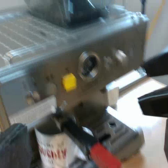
Input: How much distance separates the camera from the espresso machine at pixel (47, 67) (centimeters)?
Output: 28.4 cm or so.
Input: I'm wondering how far the espresso machine at pixel (47, 67) is from the spot at pixel (8, 45). (Unit: centimeters)
Output: 7.1 cm or so.
Input: Using depth, how far is the spot at pixel (36, 141) from the spot at pixel (58, 28) (centimeters)?
Output: roughly 25.3 cm
Input: Range to the spot at pixel (69, 25) (centimeters)?
Output: About 35.5 cm.
Input: From where the camera stands, is the spot at pixel (36, 141) or the spot at pixel (8, 45) closer?
Output: The spot at pixel (8, 45).
Input: When you look at this photo, can you tell me which of the two, the spot at pixel (58, 28) or the spot at pixel (141, 129), is positioned farther away from the camera that took it?
Output: The spot at pixel (141, 129) sits farther back.
